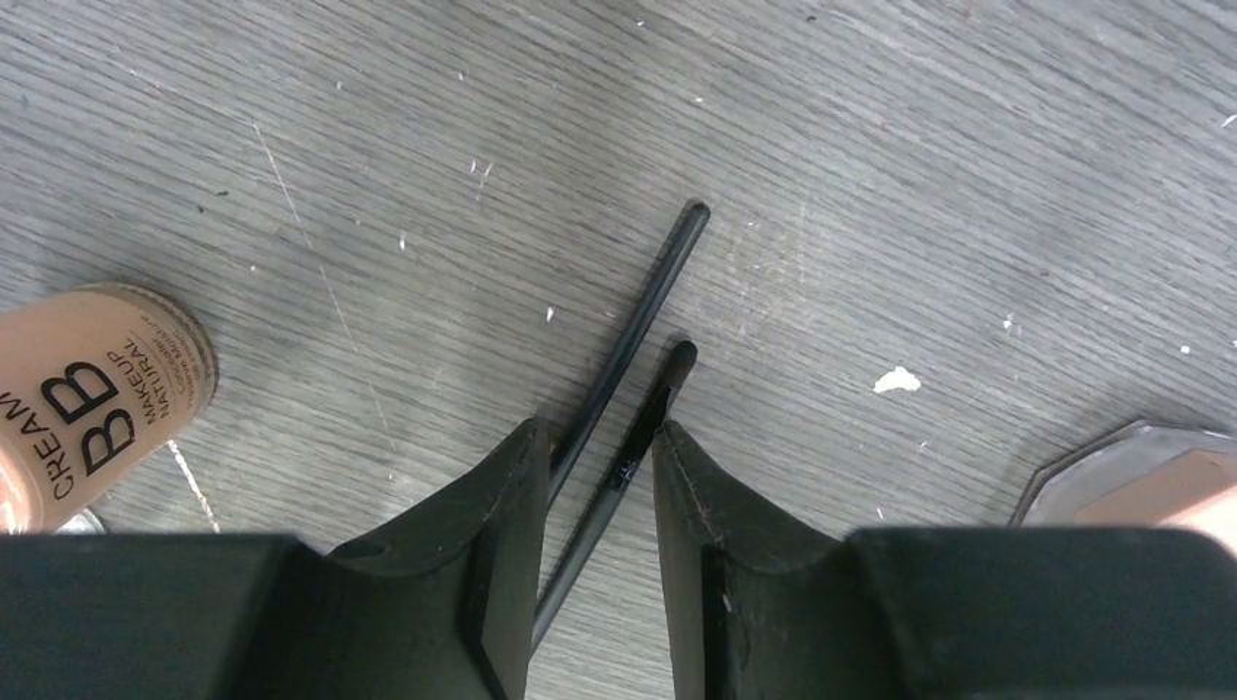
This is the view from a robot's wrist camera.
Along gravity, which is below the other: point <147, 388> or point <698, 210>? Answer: Point <698, 210>.
